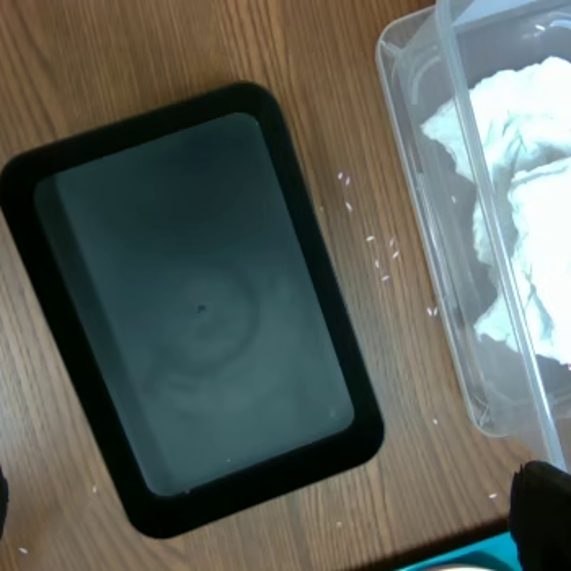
How far in the gripper's pointing direction does the teal tray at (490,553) lie beyond the fingertips? No need to be exact. Tell me briefly.
Around 9 in to go.
how far left-right is the teal tray relative to the hand
No need to be exact. Tell me briefly.
Looks like 7 in to the right.
Which direction, up or down in its own view, must the hand go to point right at the teal tray? Tell me briefly.
Down, in the image.
